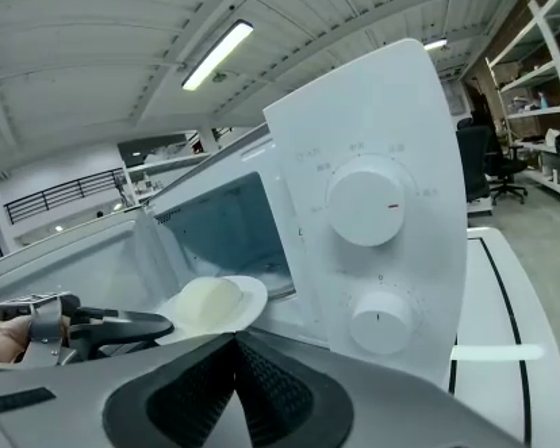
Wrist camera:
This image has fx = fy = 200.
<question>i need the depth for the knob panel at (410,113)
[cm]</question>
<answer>I'd estimate 8.4 centimeters.</answer>
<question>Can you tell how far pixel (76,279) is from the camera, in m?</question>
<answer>About 0.216 meters.</answer>
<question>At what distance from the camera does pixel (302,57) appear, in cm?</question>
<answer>I'd say 288.5 centimeters.</answer>
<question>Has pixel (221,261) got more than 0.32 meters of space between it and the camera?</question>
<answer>yes</answer>
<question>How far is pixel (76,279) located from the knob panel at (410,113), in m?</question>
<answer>That's roughly 0.423 meters.</answer>
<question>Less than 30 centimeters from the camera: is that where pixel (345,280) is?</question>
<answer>yes</answer>
